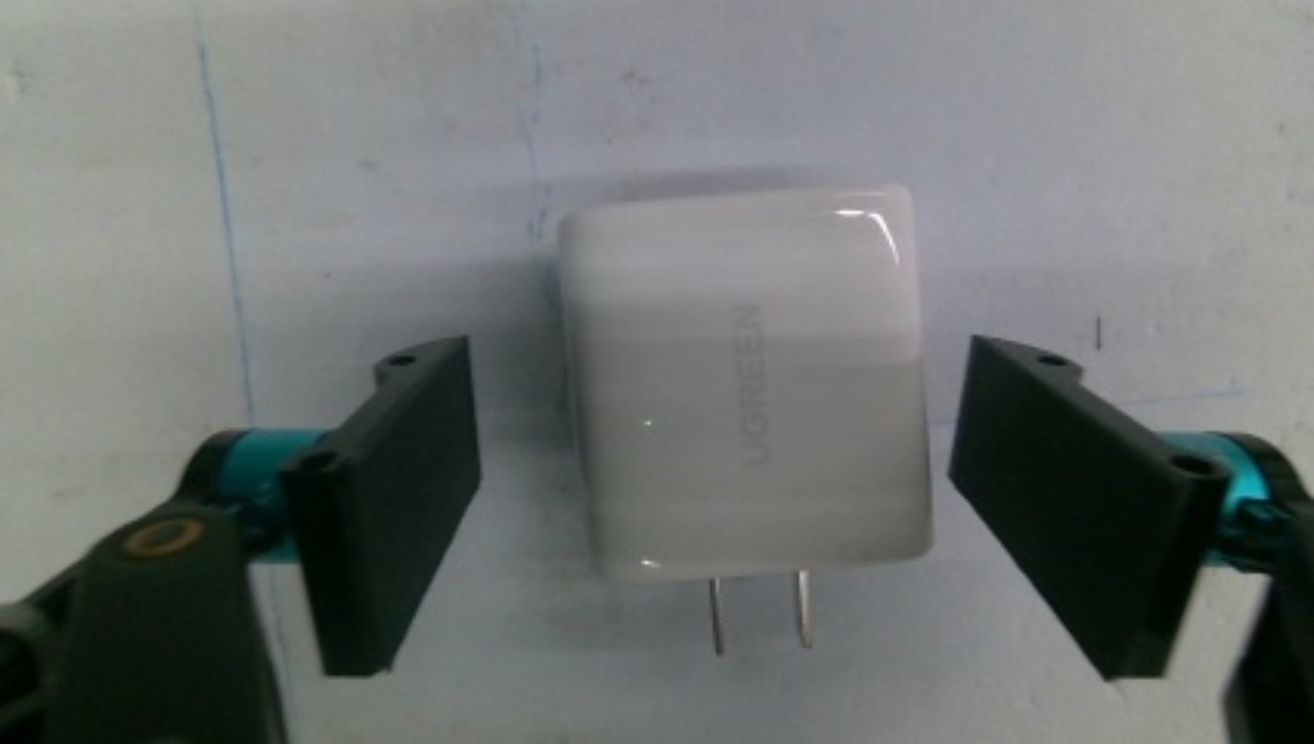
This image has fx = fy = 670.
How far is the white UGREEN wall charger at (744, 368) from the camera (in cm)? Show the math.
True span ≈ 4.7 cm
Edge pixels: (732, 197), (759, 571)
Span in the image = √((759 - 732)² + (571 - 197)²) = 375 px
Depth = focal length · true span / span in the image = 670 · 4.7 / 375 = 8.4 cm
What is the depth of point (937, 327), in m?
0.11
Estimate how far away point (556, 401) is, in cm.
10.9
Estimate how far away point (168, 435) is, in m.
0.11
